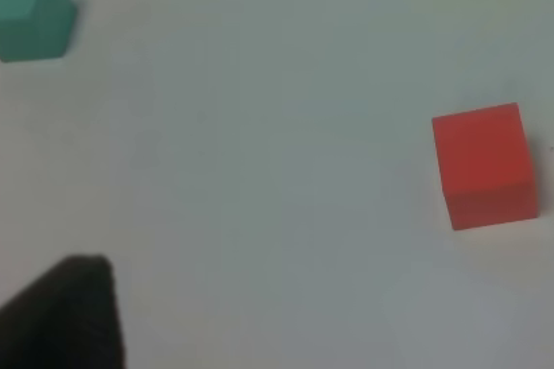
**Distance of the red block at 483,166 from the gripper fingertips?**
25.0 cm, roughly.

